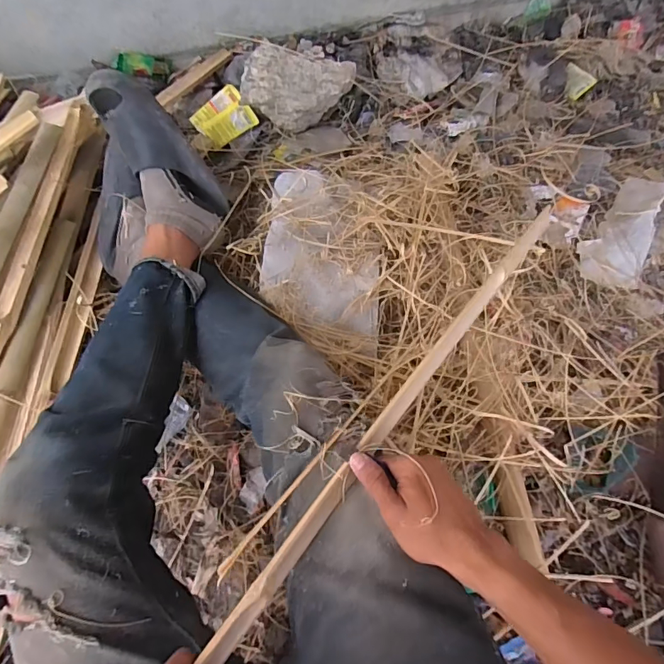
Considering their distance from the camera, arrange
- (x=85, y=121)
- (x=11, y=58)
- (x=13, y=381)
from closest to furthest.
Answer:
(x=13, y=381) → (x=85, y=121) → (x=11, y=58)

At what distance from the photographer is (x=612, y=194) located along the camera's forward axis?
0.887m

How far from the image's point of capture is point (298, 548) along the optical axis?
1.339 feet

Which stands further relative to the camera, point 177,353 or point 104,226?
point 104,226

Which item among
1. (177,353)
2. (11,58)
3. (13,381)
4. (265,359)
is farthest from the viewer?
(11,58)

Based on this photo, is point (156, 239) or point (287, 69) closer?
point (156, 239)

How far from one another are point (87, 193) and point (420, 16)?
2.793 ft

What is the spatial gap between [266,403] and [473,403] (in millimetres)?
322

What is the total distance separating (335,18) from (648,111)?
29.94 inches

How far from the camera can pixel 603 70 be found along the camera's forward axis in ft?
3.491

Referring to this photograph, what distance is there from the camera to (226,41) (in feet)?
3.266

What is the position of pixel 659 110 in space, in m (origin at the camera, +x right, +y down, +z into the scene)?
(0.758, -0.512, 1.033)

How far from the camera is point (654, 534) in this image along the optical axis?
2.124 feet

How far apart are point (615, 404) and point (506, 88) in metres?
0.765

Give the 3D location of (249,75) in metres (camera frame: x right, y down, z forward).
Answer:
(-0.170, -0.528, 0.917)

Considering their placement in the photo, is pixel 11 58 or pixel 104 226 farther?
pixel 11 58

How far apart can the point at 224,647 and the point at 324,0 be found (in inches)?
47.69

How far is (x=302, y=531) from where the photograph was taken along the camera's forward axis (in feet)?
1.337

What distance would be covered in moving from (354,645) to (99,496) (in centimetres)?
27.5

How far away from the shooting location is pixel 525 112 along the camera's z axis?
3.291 ft

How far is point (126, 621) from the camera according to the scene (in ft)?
1.291

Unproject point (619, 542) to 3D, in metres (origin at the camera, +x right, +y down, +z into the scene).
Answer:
(0.429, 0.315, 0.667)

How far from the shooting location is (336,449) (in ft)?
1.487
